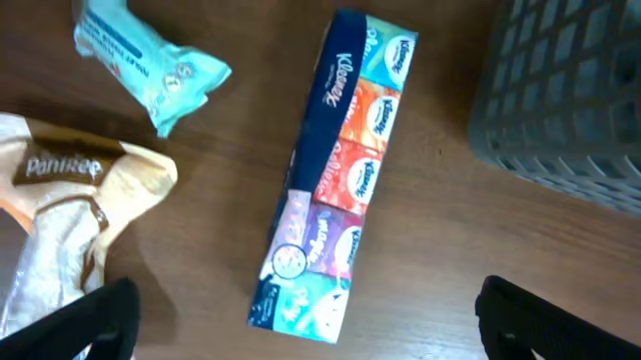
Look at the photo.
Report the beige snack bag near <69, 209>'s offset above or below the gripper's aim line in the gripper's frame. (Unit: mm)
Down by 48 millimetres
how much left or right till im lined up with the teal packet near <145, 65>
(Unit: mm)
Left by 129 millimetres
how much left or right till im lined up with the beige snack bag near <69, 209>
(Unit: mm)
Left by 180 millimetres
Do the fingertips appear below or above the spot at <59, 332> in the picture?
Above
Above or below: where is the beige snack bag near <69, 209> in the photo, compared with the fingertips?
Above
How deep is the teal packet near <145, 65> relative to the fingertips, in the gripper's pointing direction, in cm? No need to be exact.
18 centimetres
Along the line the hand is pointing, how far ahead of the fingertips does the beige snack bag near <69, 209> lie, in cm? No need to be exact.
13 centimetres
